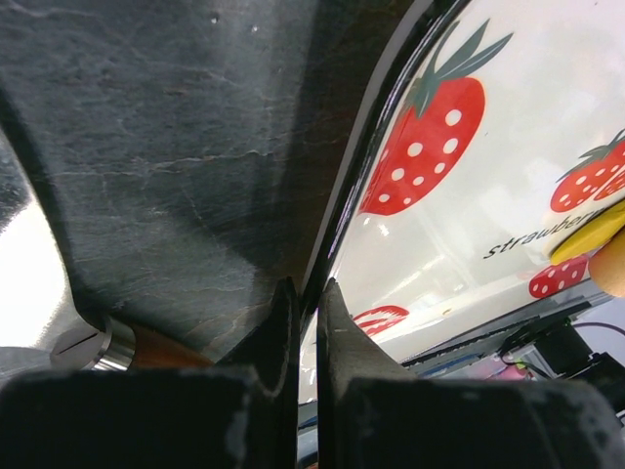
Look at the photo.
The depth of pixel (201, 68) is 3.0 inches.
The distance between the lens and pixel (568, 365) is 22.9 inches.
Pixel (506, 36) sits 4.0 inches from the camera.
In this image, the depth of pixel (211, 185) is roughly 3.9 inches.
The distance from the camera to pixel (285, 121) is 3.7 inches.
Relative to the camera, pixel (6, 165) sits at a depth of 2.7 inches.
